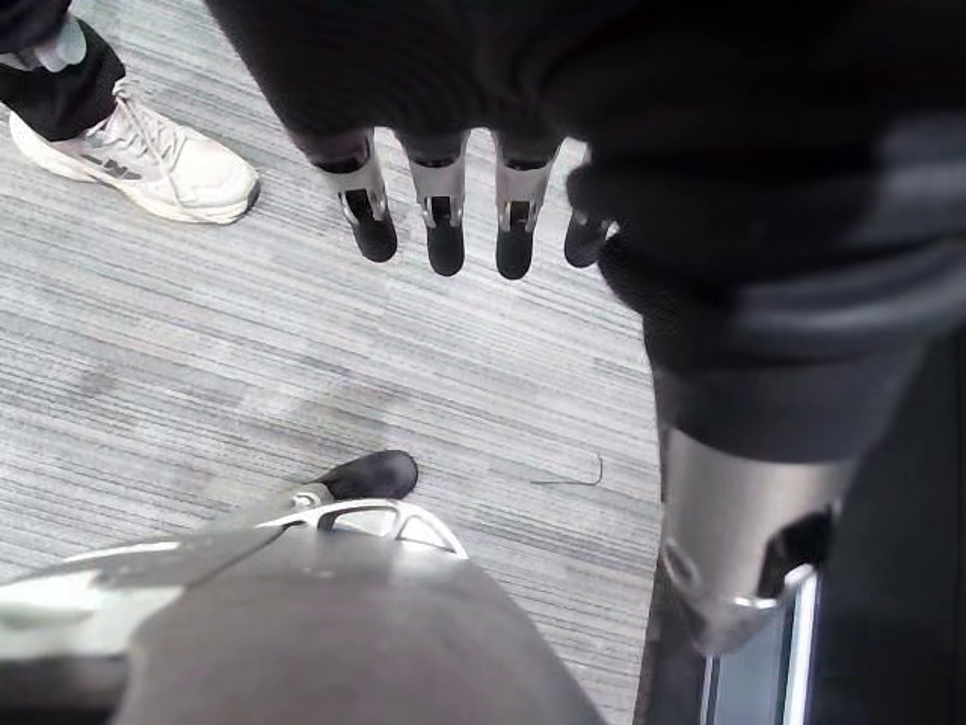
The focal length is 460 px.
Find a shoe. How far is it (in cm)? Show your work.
Location: (387, 475)
Opposite edges: (325, 475), (417, 475)
Apparent span = 417 - 325 = 92 px
True span ≈ 11.0 cm
Depth = focal length × true span / apparent span = 460 × 11.0 / 92 = 55.0 cm
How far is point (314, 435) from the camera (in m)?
0.579
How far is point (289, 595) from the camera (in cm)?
15.7
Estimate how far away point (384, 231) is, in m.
0.160
